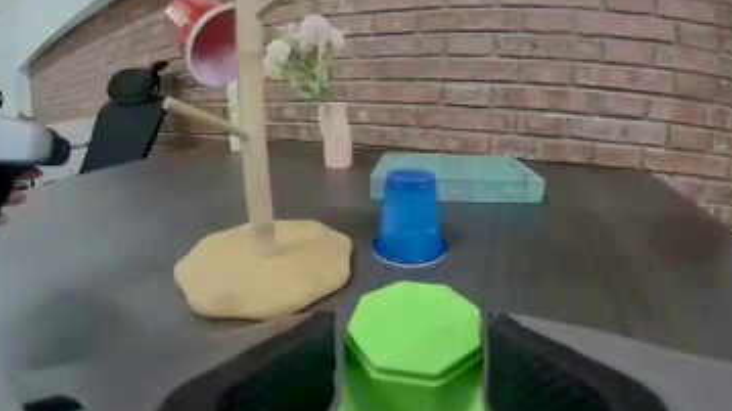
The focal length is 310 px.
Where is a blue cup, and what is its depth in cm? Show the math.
Position in the image: (409, 238)
Edge pixels: (381, 217), (438, 217)
Apparent size = 438 − 381 = 57 px
Actual size ≈ 5.2 cm
Depth = focal length × actual size / apparent size = 310 × 5.2 / 57 = 28.3 cm
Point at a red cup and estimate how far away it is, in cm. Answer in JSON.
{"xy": [201, 23], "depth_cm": 19.5}
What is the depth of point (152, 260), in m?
0.245
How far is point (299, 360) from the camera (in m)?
0.074
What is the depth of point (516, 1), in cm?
63.5
